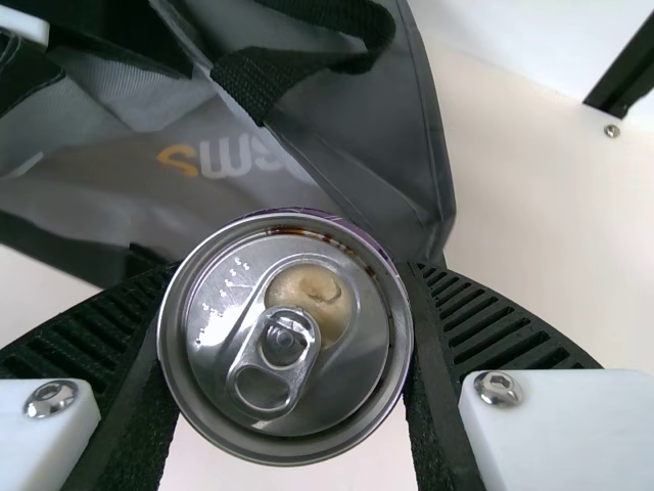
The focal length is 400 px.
### Estimate how far from the lens the round metal can at pixel (297, 400) is. Answer in a sentence.
Looking through the camera, the round metal can at pixel (297, 400) is about 8.2 centimeters away.

### How far does the camera sit from the spot at (167, 322)? Answer in a sentence.
The distance from the camera to the spot at (167, 322) is 8.4 centimeters.

### does the spot at (560, 252) exceed 45 centimeters in distance from the camera
no

### What depth does the camera see the spot at (611, 112) at? Answer in a sentence.
The camera is separated from the spot at (611, 112) by 39.1 centimeters.

